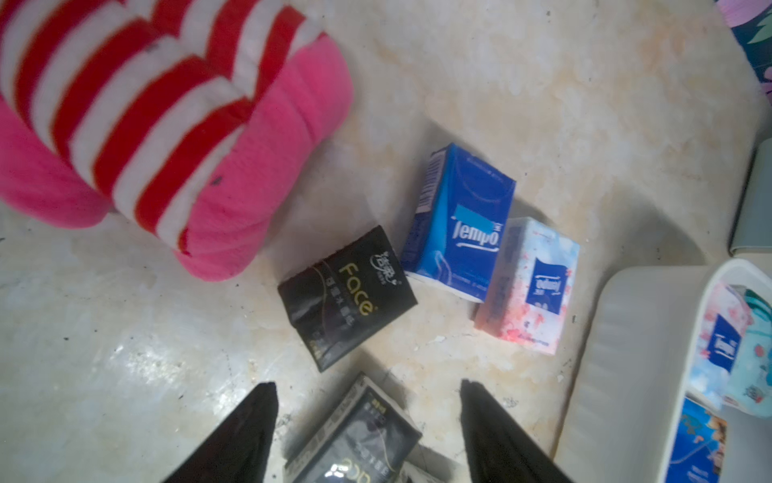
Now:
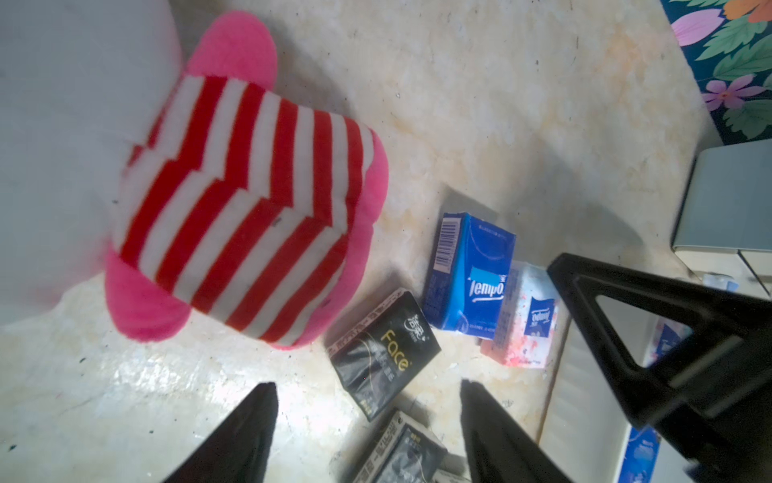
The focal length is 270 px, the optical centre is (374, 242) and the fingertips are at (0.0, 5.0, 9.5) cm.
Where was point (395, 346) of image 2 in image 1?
[357, 283]
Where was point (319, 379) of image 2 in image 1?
[271, 319]
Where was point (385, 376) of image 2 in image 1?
[342, 316]
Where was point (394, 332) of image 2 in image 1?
[357, 266]
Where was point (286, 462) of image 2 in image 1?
[221, 412]
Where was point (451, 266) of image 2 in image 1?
[433, 202]
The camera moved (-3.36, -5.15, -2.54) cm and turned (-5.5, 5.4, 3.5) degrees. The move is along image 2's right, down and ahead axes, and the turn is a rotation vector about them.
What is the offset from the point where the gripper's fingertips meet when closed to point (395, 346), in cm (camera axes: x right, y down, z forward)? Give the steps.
Match in image 1: (357, 283)
Lens distortion: small
Without the rotation = (357, 283) rotated by (5.5, -5.4, -3.5) degrees = (333, 259)
Shift in y = 259 - 346 = -87 px
Pixels from centre = 259 - 242 = 17 px
Depth = (focal length · move down - pixels from centre · move ahead) / shift = (270 · (-5.15) - 17 · (-2.54)) / (-87) = (-1390.5 - (-43.18)) / (-87) = -1347.32 / (-87) = 15.5 cm
Right of the camera ≈ 1.2 cm
Down from the camera ≈ 5.6 cm
Offset = (right, down, depth) - fingertips = (1.2, 5.6, 15.5) - (0.0, 5.0, 9.5) = (1.2, 0.6, 6.0) cm
Between the fingers? no
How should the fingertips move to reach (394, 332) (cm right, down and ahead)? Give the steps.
Match in image 1: (357, 266)
Lens distortion: small
Without the rotation = (357, 266) rotated by (5.5, -5.4, -3.5) degrees = (332, 242)
Shift in y = 242 - 332 = -90 px
Pixels from centre = 242 - 242 = 0 px
Depth = (focal length · move down - pixels from centre · move ahead) / shift = (270 · (-5.15) - 0 · (-2.54)) / (-90) = (-1390.5 - 0) / (-90) = -1390.5 / (-90) = 15.4 cm
Right of the camera ≈ 1.2 cm
Down from the camera ≈ 4.8 cm
Offset = (right, down, depth) - fingertips = (1.2, 4.8, 15.4) - (0.0, 5.0, 9.5) = (1.2, -0.2, 5.9) cm
Between the fingers? no
